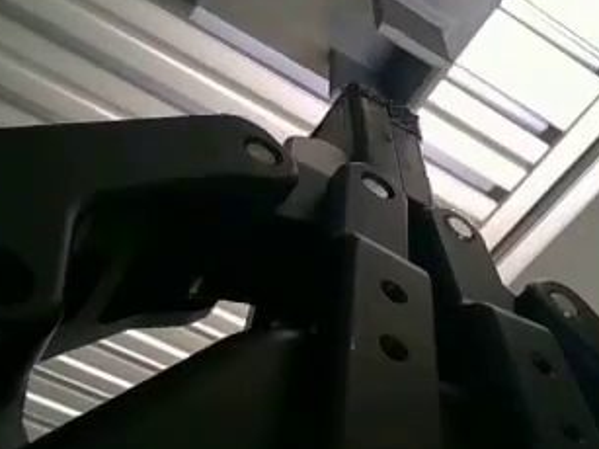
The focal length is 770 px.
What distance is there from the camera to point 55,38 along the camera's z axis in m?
0.335

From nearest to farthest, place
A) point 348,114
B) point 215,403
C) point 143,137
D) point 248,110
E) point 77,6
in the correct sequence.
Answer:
point 215,403, point 143,137, point 348,114, point 77,6, point 248,110

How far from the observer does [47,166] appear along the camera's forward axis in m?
0.086

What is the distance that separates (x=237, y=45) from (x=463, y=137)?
113mm

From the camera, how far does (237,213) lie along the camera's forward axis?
0.104 meters

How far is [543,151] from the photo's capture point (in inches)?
14.14

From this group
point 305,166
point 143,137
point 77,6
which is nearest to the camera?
point 143,137

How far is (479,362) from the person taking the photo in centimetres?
9.2

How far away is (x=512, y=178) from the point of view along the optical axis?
14.53 inches

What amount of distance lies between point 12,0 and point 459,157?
0.211 meters

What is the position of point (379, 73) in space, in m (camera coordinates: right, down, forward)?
(0.035, -0.066, 0.330)

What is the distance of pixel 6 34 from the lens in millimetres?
334

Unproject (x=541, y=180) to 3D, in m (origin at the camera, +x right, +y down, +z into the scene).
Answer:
(0.118, -0.021, 0.368)

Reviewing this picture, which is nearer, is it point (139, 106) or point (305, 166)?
point (305, 166)

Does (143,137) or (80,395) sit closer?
(143,137)

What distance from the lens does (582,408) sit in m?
0.086

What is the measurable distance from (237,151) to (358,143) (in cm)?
3.8

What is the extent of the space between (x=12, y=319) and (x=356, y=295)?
3.7 cm

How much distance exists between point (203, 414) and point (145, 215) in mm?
30

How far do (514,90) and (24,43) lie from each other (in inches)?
8.57

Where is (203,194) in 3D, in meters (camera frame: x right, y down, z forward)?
(-0.012, -0.004, 0.098)

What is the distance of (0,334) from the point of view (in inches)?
2.63
